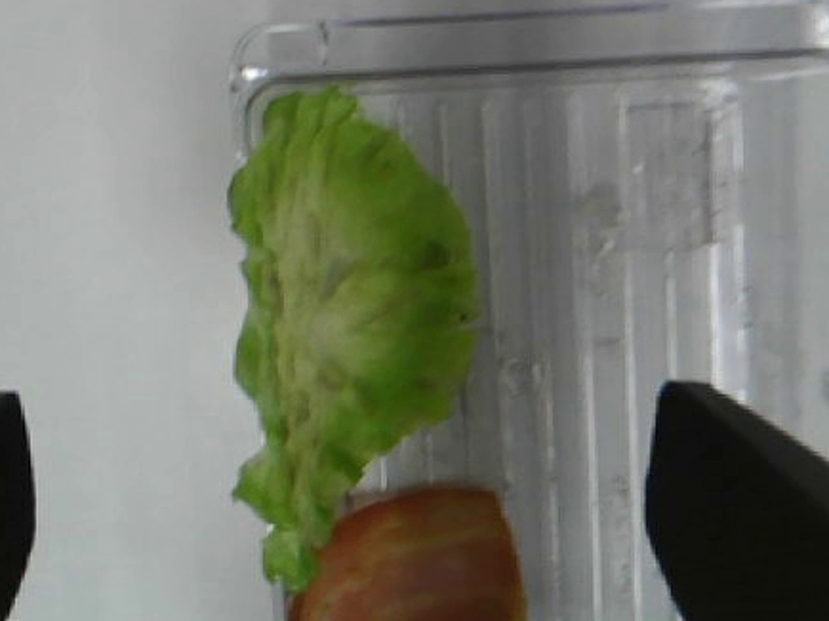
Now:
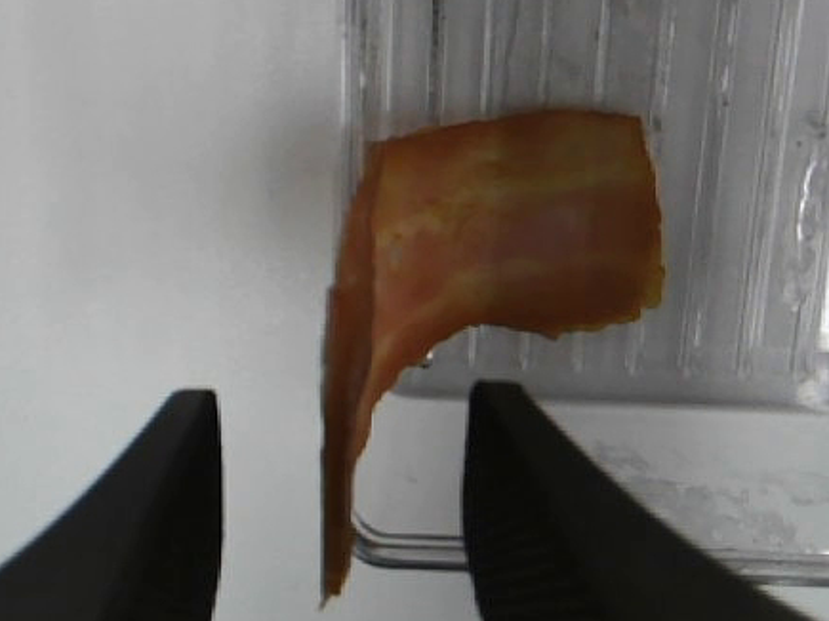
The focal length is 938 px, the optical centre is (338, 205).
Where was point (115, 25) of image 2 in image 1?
[121, 452]
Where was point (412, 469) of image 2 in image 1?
out of view
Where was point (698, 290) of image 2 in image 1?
[554, 605]
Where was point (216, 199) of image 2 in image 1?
[200, 565]
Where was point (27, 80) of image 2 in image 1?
[61, 494]
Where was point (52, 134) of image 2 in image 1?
[80, 529]
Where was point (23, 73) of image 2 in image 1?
[58, 489]
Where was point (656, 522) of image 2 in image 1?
on the gripper
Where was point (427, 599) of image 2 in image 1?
out of view
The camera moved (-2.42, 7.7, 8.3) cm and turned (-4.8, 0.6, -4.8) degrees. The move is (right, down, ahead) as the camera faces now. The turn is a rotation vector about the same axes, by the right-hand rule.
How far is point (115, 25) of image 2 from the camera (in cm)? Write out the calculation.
Match in image 1: (121, 452)
Lens distortion: small
With the camera's turn undone = (121, 452) rotated by (4.8, -0.6, 4.8) degrees = (98, 351)
Disparity in y = 351 − 25 = 326 px
Pixels from centre = 351 − 205 = 146 px
Depth = (focal length × move down − pixels from centre × move ahead) / disparity = (938 × 7.7 − 146 × 8.3) / 326 = (7222.6 − 1211.8) / 326 = 6010.8 / 326 = 18.4 cm
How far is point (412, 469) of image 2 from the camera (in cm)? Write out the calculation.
Match in image 1: out of view, so can't triangulate
Depth by eye ≈ 20.5 cm
